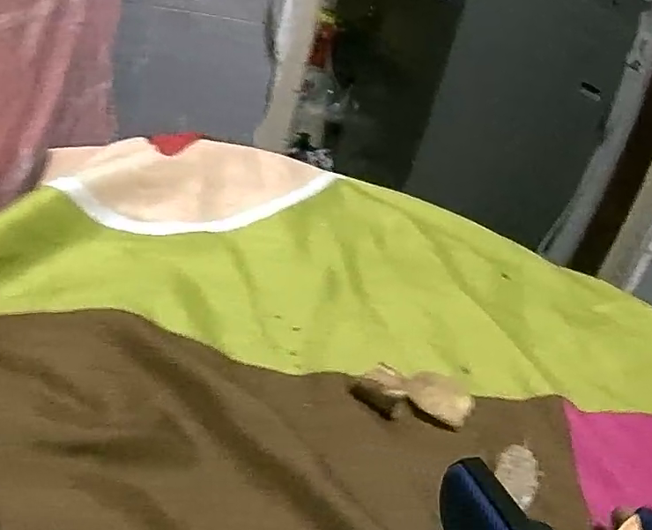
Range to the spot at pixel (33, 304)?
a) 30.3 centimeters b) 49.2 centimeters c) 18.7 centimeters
c) 18.7 centimeters

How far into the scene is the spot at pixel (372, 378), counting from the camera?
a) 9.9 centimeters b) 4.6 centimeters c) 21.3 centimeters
c) 21.3 centimeters

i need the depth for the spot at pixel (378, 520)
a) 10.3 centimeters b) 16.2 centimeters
b) 16.2 centimeters

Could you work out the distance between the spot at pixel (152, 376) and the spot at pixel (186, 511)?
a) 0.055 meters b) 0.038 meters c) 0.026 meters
a) 0.055 meters

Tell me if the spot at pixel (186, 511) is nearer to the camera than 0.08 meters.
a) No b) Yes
a) No

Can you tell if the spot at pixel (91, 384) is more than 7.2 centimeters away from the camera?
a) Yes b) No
a) Yes

